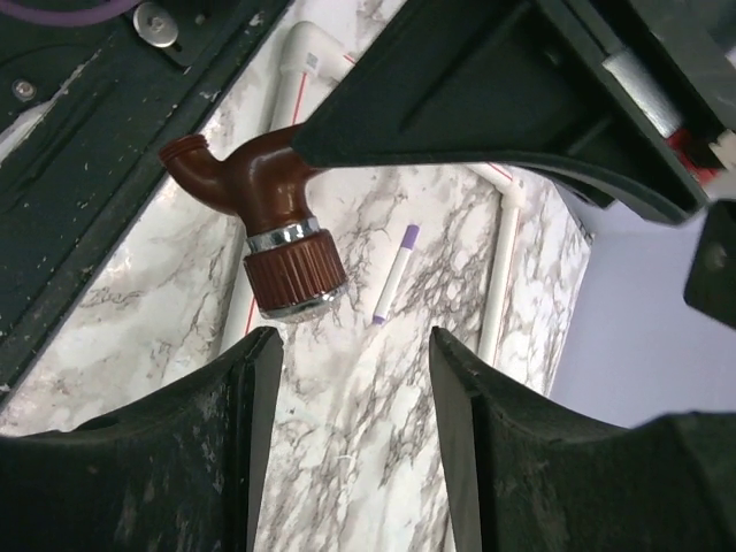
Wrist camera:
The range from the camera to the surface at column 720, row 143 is twelve centimetres.
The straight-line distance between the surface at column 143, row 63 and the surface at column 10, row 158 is eleven centimetres.
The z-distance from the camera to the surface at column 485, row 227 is sixty-four centimetres.
